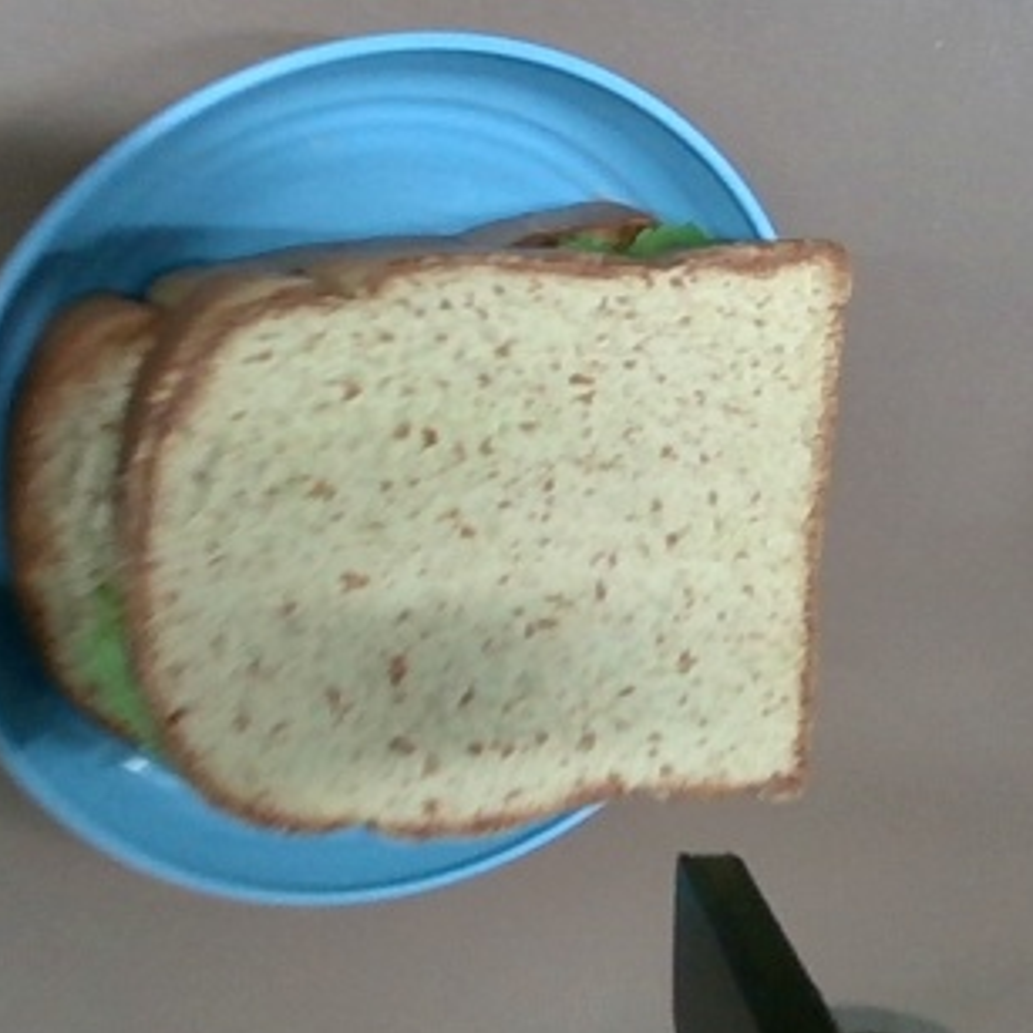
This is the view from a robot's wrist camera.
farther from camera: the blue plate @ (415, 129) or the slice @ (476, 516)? the blue plate
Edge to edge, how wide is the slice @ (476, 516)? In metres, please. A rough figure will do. approximately 0.13 m
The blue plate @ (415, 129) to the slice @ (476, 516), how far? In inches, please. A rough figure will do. approximately 3 in
